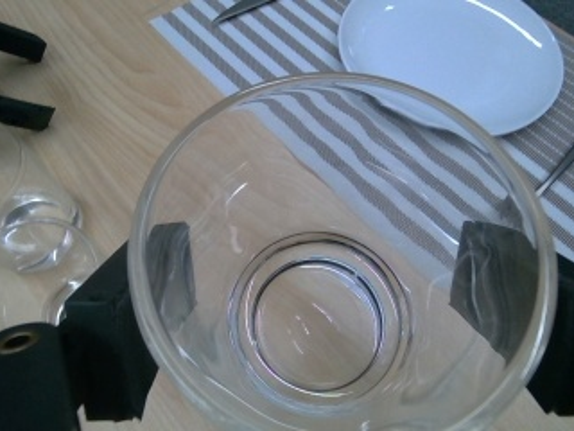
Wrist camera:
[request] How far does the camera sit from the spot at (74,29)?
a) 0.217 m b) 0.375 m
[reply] b
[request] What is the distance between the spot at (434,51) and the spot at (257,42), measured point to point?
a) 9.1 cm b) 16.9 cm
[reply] b
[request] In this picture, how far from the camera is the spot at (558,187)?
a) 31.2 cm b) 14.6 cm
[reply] a
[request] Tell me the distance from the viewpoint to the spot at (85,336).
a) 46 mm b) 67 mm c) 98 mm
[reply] b
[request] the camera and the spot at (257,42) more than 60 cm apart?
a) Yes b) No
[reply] b
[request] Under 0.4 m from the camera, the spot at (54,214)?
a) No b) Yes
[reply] b
